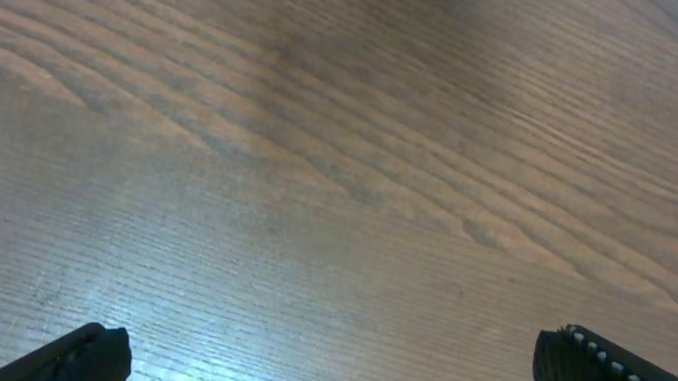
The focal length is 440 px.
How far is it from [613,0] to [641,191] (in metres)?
0.14

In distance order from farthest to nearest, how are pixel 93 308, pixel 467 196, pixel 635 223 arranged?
1. pixel 635 223
2. pixel 467 196
3. pixel 93 308

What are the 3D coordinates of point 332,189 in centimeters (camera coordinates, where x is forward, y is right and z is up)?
(27.5, -0.4, 0.0)

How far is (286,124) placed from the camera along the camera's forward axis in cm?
26.8

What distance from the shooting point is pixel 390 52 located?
0.28 m

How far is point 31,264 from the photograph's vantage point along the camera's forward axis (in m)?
0.24

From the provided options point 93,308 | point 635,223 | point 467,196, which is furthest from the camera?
point 635,223

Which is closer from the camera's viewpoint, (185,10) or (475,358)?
(185,10)

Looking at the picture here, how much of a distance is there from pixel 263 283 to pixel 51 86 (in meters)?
0.16

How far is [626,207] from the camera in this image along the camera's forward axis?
0.32 metres

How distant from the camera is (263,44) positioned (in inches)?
10.40

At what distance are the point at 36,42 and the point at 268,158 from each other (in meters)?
0.14

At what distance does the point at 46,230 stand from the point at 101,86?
0.09 m

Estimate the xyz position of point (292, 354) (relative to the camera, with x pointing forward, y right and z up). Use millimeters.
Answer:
(273, -29, -102)

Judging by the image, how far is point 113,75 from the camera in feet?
0.81

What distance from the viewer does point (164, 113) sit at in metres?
0.25

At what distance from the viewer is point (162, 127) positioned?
0.833ft

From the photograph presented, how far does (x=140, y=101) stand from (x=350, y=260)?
156mm

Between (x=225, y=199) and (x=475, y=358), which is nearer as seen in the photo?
(x=225, y=199)

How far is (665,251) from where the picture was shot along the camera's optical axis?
0.33 meters

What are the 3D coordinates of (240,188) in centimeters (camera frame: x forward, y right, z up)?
(26.4, -5.9, 0.1)

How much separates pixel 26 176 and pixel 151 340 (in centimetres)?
11.6

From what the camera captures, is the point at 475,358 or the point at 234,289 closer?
the point at 234,289
